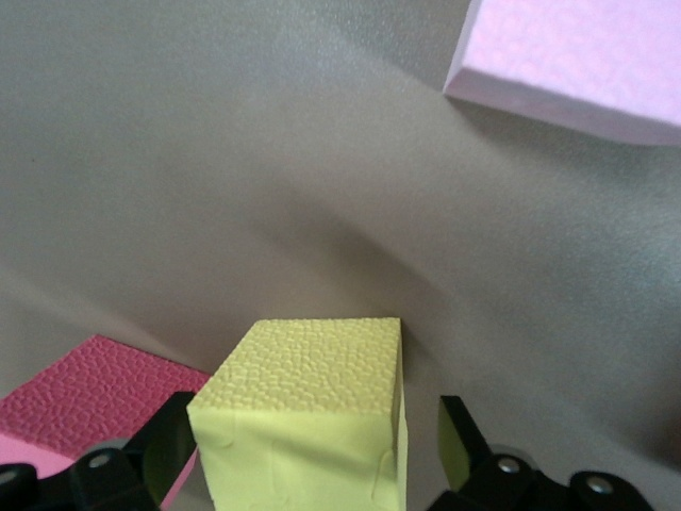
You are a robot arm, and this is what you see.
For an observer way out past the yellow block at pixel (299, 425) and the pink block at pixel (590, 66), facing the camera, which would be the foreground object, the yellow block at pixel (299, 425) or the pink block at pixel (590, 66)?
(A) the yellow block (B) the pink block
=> (A) the yellow block
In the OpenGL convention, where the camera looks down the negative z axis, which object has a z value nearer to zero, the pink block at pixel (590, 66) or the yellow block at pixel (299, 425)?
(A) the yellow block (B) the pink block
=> (B) the pink block
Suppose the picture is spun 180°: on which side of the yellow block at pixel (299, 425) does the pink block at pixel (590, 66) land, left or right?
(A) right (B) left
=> (B) left
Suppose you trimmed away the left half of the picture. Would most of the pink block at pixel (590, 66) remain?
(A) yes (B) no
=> (A) yes
